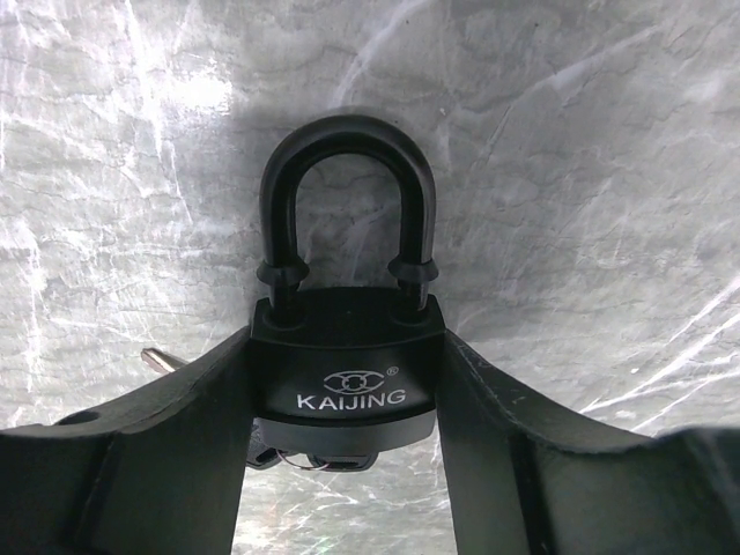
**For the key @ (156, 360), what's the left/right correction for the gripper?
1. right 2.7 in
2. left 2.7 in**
2

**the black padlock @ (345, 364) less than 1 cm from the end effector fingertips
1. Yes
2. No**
2

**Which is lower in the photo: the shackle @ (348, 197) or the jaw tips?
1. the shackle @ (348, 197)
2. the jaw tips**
2

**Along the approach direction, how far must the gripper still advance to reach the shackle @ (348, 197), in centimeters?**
0.9 cm

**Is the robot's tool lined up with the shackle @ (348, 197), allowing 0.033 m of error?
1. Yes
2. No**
2

